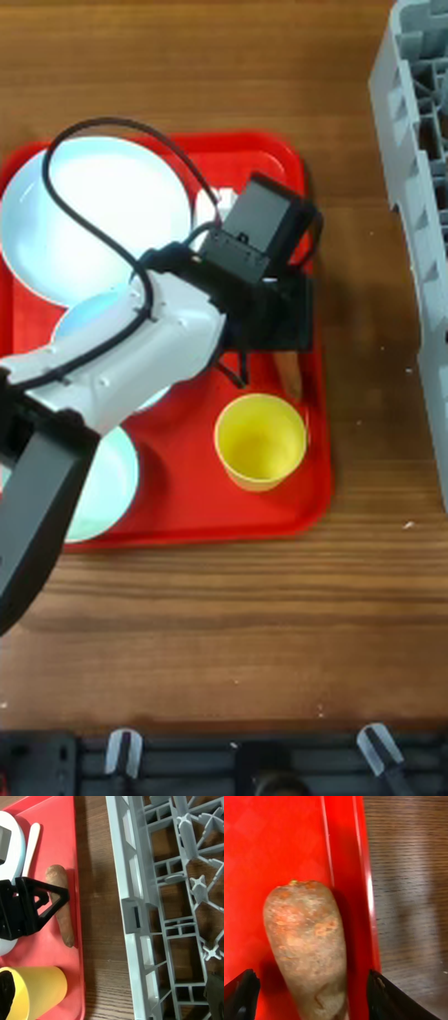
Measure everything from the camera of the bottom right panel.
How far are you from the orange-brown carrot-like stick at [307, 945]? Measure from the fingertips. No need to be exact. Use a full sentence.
The gap from the gripper tips to the orange-brown carrot-like stick at [307, 945] is around 3 cm.
